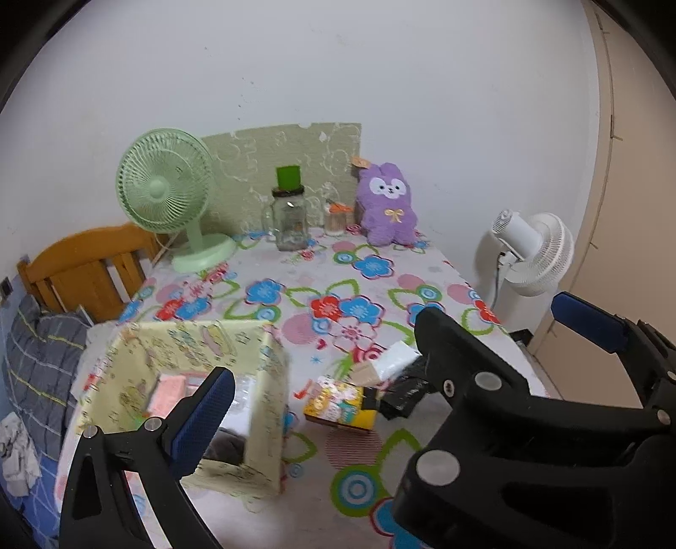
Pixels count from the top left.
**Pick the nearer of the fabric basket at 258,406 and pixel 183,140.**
The fabric basket at 258,406

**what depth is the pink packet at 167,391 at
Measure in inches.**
9.3 inches

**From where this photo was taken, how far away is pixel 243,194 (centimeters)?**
62.2 centimeters

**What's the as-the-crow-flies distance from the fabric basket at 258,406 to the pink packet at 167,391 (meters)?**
0.150 meters

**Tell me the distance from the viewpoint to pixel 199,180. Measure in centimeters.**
39.6 centimeters

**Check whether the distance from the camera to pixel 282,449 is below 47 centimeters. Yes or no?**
Yes

